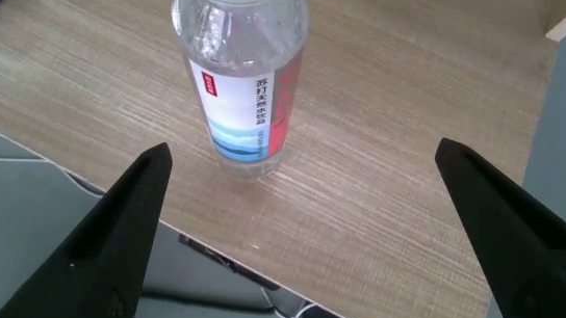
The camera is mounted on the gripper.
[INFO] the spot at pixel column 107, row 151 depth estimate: 27.8 cm
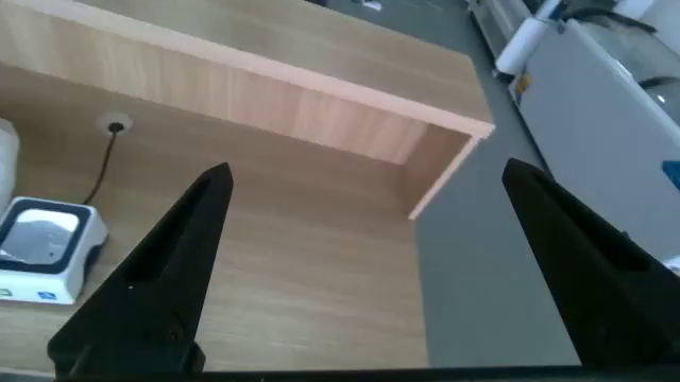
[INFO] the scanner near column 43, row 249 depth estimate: 41.0 cm
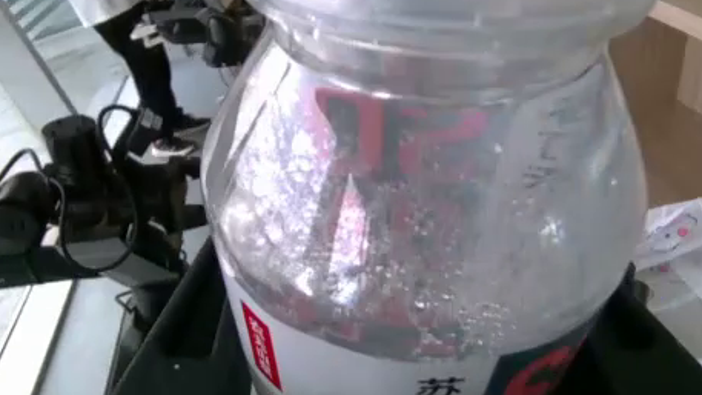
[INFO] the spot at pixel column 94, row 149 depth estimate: 54.1 cm
